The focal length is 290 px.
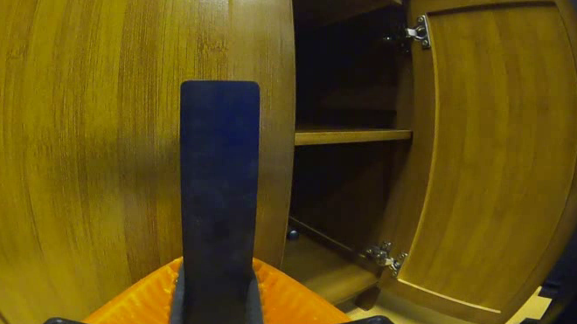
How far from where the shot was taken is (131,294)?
0.084 metres

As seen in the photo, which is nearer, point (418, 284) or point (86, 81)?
point (86, 81)

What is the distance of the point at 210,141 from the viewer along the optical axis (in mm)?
90

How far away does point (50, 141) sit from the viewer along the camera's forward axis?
0.095m

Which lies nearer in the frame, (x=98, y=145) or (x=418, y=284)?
(x=98, y=145)

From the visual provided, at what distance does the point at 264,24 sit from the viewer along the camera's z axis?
14.6 centimetres

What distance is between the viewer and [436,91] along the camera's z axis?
321 mm

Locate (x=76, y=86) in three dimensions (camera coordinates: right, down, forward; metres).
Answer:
(-0.098, -0.040, 0.098)

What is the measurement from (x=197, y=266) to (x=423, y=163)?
344mm

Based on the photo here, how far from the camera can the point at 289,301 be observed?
9.6 centimetres

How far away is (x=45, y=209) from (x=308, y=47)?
514 millimetres

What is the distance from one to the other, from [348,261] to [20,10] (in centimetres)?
59.6

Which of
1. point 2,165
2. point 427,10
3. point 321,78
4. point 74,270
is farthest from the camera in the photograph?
point 321,78

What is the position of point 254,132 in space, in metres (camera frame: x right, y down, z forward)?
(-0.011, -0.011, 0.094)

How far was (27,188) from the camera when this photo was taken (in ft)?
0.295

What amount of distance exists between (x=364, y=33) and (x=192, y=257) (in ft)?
1.396

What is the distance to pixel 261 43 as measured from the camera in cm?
14.3

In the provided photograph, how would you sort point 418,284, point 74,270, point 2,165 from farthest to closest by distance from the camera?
point 418,284 → point 74,270 → point 2,165

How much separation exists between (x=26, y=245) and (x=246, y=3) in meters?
0.201

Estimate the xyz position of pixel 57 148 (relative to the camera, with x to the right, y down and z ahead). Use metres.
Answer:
(-0.106, -0.005, 0.097)

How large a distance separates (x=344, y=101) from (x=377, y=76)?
0.082 m

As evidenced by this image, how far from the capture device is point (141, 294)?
3.36 inches

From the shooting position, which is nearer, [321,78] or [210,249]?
[210,249]
